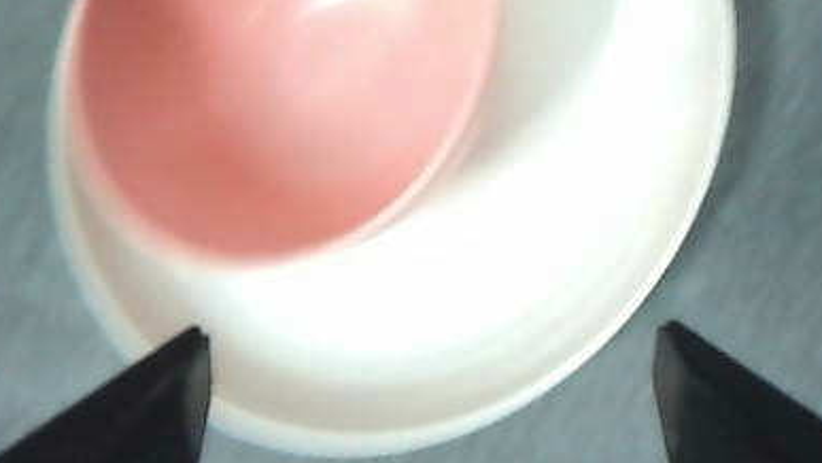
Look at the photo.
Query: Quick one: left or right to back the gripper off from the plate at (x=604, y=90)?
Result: left
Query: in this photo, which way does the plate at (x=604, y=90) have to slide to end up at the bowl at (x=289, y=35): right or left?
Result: left
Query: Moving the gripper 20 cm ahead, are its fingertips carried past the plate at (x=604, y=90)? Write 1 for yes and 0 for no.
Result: 1
